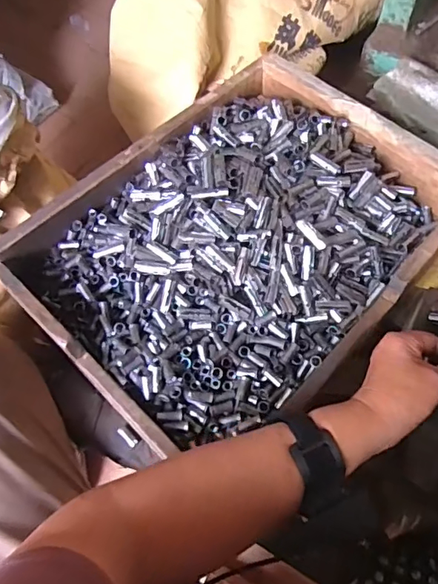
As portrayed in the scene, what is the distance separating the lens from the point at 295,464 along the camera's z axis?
37.3 centimetres

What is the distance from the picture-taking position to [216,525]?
0.347 meters

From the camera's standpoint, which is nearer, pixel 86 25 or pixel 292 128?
pixel 292 128

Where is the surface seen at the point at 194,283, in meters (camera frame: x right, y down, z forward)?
(-0.027, -0.010, 0.555)

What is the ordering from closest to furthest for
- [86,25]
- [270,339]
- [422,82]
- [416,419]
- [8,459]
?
[416,419]
[8,459]
[270,339]
[422,82]
[86,25]

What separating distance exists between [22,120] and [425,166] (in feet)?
1.673

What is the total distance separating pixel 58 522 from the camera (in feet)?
1.057

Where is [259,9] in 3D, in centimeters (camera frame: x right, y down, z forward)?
(7.0, -50.0, 82.8)

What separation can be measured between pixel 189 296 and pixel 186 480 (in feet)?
0.783

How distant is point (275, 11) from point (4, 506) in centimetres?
83.8

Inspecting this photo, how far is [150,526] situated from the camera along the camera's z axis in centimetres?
33.2

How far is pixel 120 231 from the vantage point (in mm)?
577

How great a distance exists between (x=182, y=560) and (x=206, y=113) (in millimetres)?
492

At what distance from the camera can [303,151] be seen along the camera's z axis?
56.5 cm

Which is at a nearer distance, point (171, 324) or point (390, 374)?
point (390, 374)

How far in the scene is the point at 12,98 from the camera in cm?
63.7

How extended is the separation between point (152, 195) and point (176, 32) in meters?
0.406

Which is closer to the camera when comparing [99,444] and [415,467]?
[415,467]

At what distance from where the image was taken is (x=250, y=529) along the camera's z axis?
36.6 centimetres

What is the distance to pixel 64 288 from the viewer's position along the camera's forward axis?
563mm

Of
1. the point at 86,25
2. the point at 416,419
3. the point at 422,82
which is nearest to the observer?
the point at 416,419

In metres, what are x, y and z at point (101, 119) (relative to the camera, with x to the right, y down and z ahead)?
(-0.311, -0.456, 1.273)

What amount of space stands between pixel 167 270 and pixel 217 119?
0.651ft
